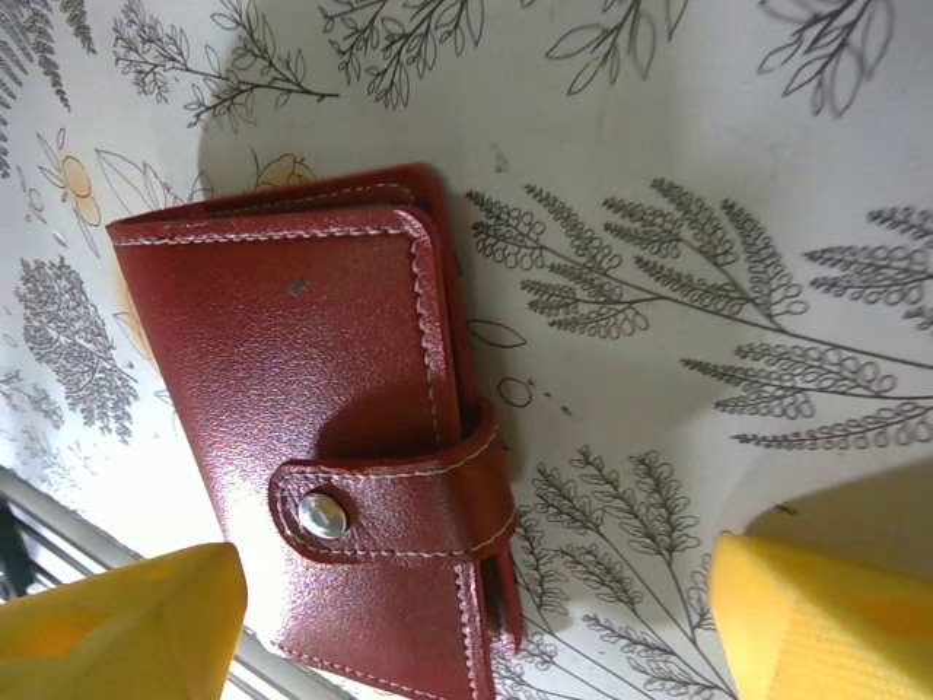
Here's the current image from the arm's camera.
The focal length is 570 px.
- the red card holder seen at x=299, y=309 ahead of fingertips along the gripper's axis: 1.8 centimetres
- wrist-cam vertical offset from the gripper's centerline to the red card holder: up 3.8 centimetres
- the strap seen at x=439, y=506 offset from fingertips: left 0.6 centimetres, up 1.1 centimetres and forward 0.2 centimetres
